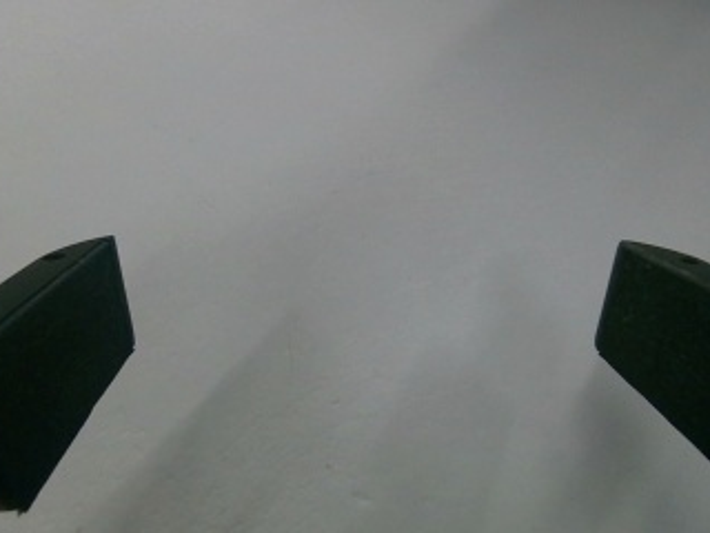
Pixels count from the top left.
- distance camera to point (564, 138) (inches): 6
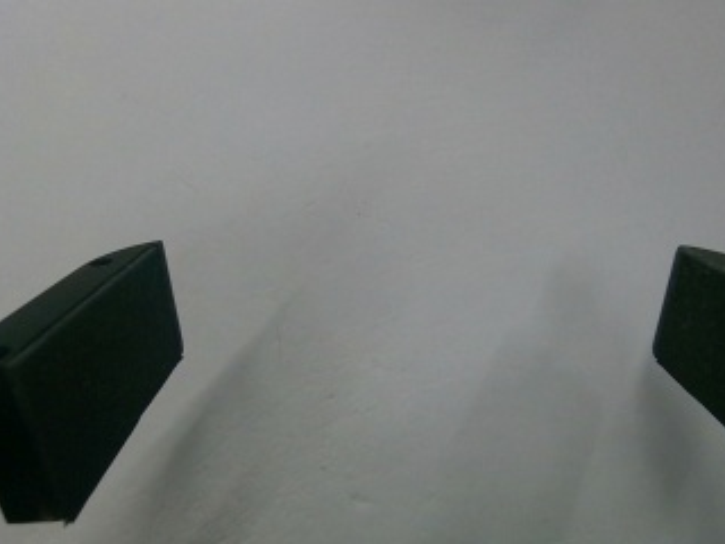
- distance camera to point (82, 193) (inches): 6
